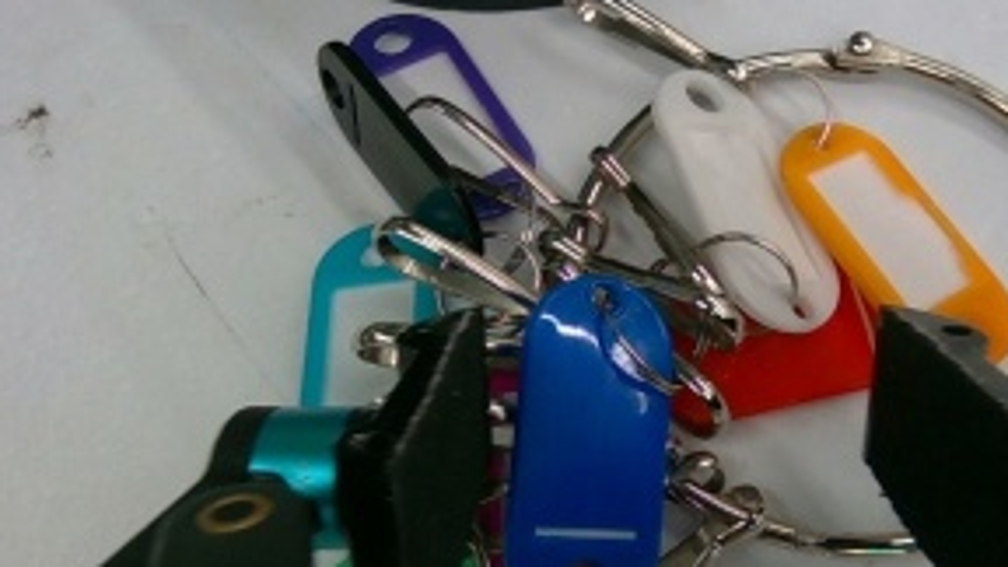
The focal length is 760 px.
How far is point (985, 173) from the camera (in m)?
0.13
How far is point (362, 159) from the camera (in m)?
0.14
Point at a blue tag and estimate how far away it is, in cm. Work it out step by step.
Location: (586, 449)
Edges: (517, 447), (667, 460)
Span in pixels = sqrt((667 - 517)**2 + (460 - 447)**2) = 151 px
Physical span ~ 2.0 cm
Depth = focal length * physical span / span in pixels = 760 * 2.0 / 151 = 10.1 cm
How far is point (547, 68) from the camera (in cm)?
14.2
